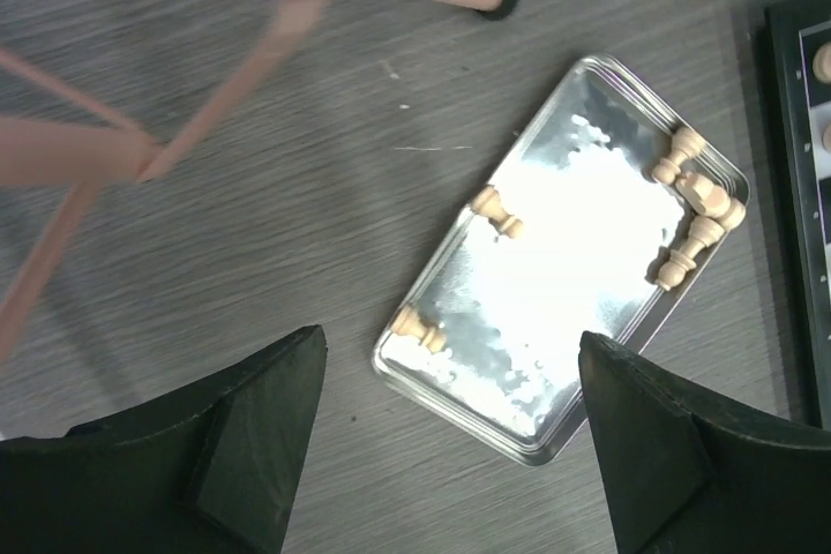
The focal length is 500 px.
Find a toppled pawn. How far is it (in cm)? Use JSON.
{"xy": [688, 143], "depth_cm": 24.4}
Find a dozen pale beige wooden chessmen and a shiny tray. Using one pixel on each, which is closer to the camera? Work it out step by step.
Dozen pale beige wooden chessmen: pixel (485, 204), depth ≈ 23.7 cm
Shiny tray: pixel (508, 294), depth ≈ 26.5 cm
Depths: 23.7 < 26.5
Answer: dozen pale beige wooden chessmen
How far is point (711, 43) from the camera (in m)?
0.250
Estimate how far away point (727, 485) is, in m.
0.068
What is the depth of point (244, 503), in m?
0.094
